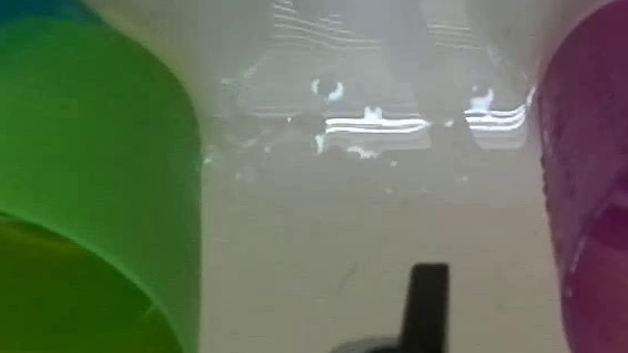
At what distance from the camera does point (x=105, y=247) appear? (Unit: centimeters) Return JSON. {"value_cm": 13.0}
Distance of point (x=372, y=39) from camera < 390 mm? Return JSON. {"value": true}
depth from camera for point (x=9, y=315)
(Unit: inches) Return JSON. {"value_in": 7.7}
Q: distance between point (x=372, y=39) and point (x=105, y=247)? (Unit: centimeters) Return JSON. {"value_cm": 10.2}
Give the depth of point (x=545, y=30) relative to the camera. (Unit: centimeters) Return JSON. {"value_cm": 20.4}
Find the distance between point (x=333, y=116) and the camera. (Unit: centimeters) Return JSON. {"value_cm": 21.9}
